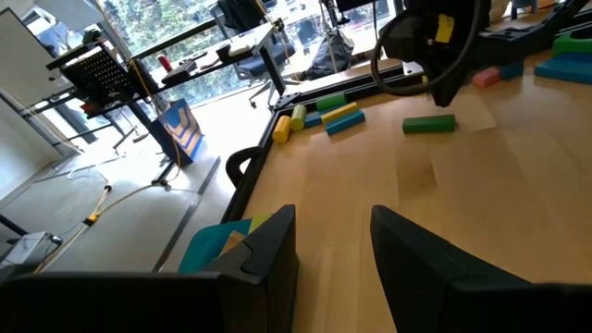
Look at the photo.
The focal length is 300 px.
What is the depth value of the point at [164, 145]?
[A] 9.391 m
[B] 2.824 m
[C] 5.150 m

B

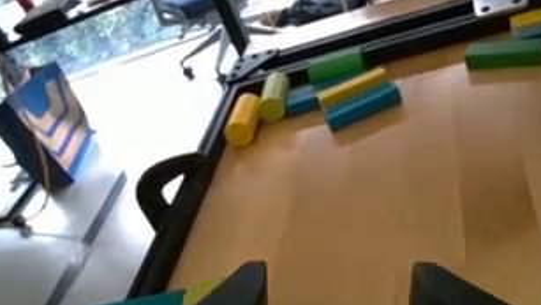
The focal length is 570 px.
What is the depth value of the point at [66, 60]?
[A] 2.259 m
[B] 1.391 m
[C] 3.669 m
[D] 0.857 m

C

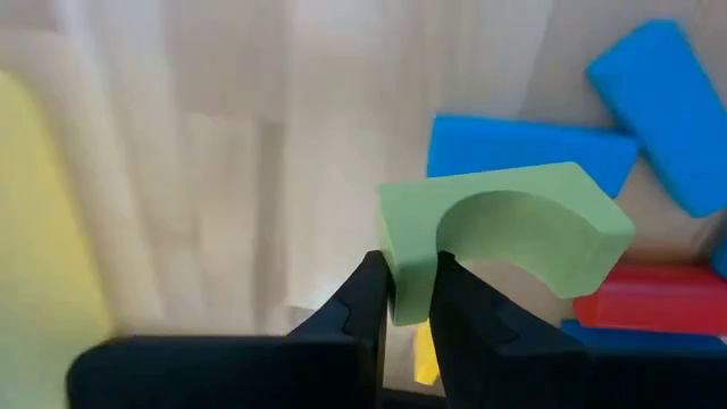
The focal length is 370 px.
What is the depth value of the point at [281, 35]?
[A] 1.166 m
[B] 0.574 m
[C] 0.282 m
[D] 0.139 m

D

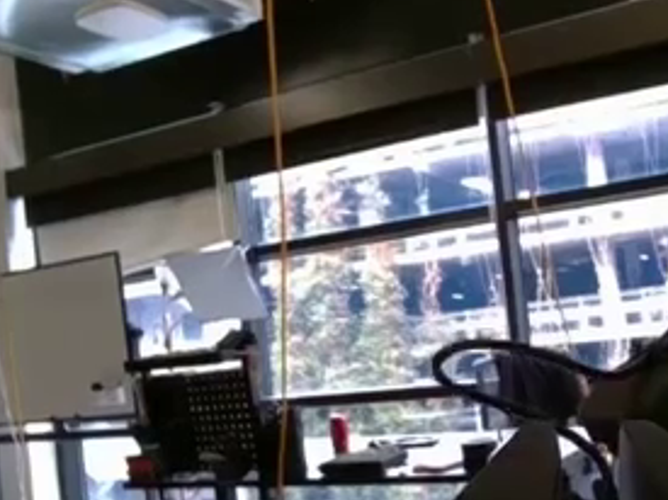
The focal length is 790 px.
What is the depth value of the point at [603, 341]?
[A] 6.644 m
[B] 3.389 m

B

